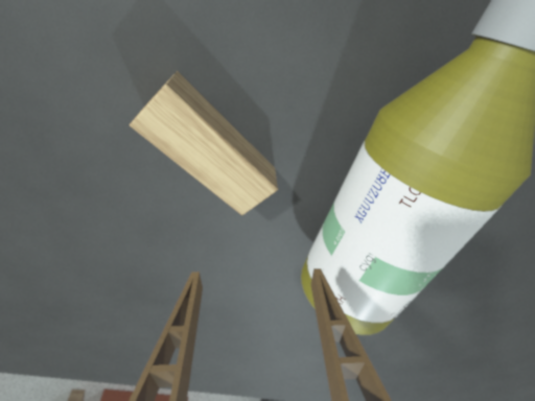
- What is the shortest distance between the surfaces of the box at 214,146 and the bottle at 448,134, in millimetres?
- 35mm
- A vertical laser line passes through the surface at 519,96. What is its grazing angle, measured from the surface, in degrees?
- 58 deg
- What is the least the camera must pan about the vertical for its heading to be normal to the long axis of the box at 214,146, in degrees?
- 49 deg
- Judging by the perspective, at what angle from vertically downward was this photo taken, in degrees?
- 38 deg
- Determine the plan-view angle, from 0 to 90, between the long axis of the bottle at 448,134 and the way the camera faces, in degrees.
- 18 deg
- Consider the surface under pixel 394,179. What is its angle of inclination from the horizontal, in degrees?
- 55 deg
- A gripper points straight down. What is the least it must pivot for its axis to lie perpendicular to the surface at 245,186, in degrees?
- 0 deg
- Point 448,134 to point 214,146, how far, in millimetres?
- 100mm
